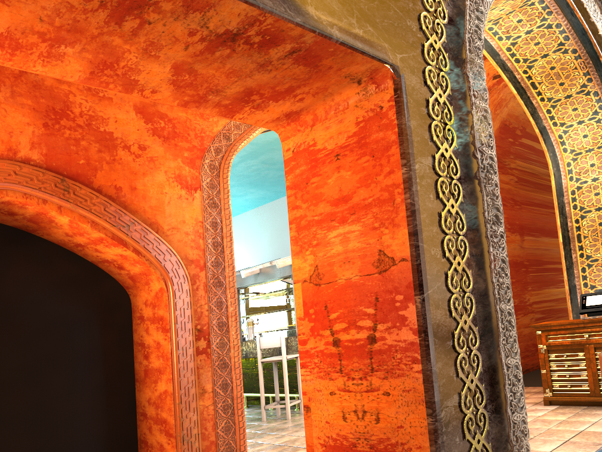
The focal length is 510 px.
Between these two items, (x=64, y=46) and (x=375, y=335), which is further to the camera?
(x=375, y=335)

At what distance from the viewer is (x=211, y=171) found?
577 cm

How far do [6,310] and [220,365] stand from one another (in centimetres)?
188

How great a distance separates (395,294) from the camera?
2.77 m

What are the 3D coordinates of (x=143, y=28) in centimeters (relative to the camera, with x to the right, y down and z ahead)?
(-67, -85, 251)

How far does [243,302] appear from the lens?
1273 cm

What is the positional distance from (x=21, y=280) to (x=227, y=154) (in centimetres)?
218

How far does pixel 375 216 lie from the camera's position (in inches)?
115

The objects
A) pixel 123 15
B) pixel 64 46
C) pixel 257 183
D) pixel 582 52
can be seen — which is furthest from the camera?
pixel 257 183

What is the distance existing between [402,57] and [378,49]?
19 cm

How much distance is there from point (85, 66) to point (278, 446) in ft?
15.5

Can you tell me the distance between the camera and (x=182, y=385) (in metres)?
5.08

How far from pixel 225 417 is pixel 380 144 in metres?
3.52

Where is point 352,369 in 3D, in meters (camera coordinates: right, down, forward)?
(0.31, 0.85, 3.01)

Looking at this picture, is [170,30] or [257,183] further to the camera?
[257,183]

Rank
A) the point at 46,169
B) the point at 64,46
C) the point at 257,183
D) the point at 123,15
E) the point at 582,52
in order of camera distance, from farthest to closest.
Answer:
the point at 257,183 > the point at 582,52 > the point at 46,169 > the point at 64,46 > the point at 123,15

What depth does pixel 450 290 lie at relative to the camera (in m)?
2.77

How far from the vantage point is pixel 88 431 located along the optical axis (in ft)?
17.6

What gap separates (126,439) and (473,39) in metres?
4.92

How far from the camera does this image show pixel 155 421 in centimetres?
528

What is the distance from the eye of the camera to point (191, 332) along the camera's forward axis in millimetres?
5237

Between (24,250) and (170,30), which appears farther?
(24,250)

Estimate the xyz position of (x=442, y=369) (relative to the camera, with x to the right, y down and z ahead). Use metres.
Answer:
(0.75, 0.77, 2.60)
